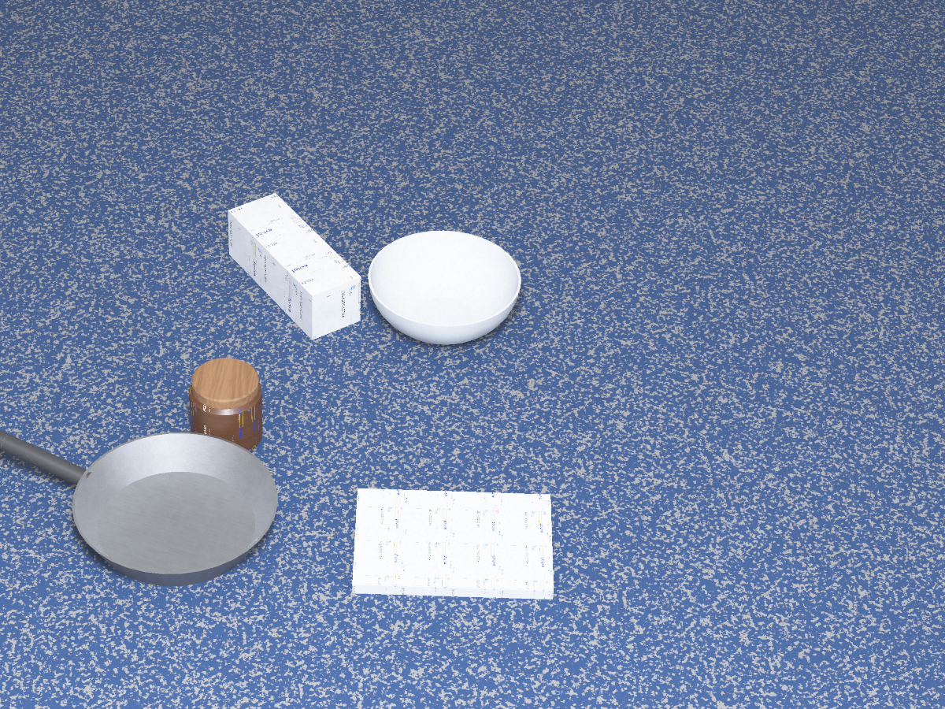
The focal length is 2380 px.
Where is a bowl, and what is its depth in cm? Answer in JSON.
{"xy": [444, 286], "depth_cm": 317.7}
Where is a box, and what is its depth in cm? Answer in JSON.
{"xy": [294, 265], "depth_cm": 308.9}
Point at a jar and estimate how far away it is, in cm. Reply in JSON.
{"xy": [227, 402], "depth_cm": 285.5}
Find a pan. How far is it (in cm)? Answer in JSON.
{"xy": [166, 503], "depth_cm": 284.7}
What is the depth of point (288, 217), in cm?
316.6
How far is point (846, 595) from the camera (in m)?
2.785
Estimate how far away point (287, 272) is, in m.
3.083
